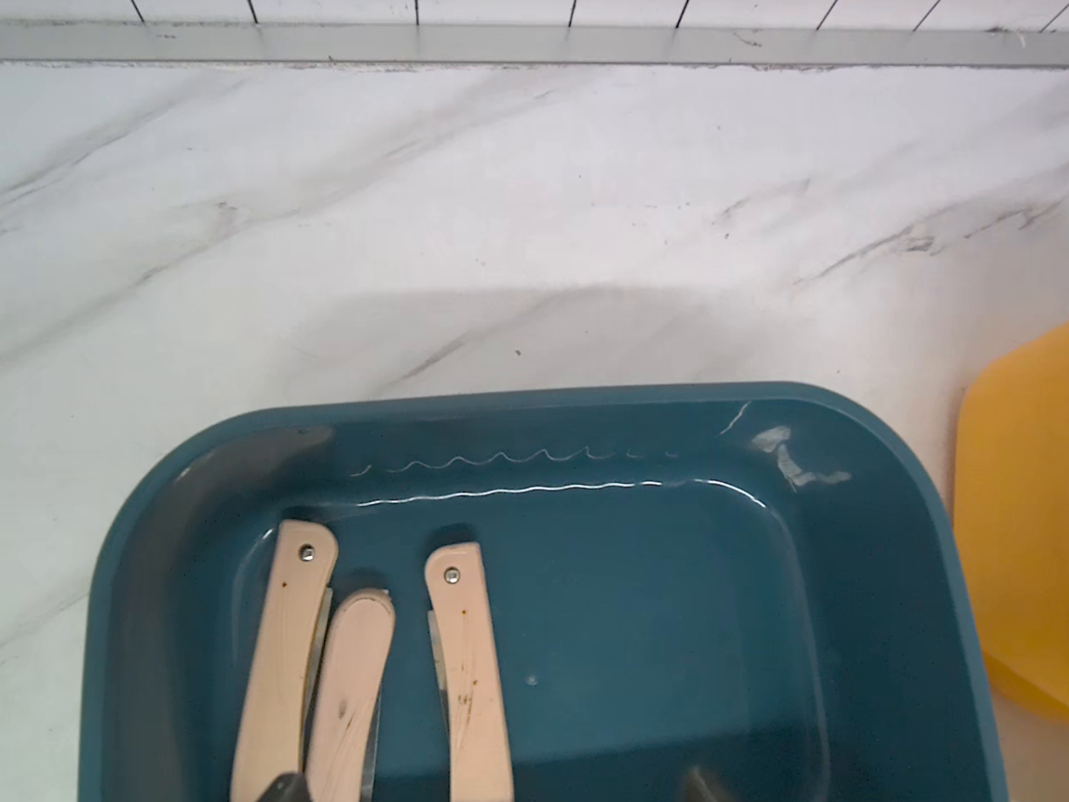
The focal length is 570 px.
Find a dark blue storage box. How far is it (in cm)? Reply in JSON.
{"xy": [735, 624], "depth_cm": 22.1}
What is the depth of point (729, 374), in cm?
24.3
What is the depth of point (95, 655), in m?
0.143
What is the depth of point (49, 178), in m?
0.233
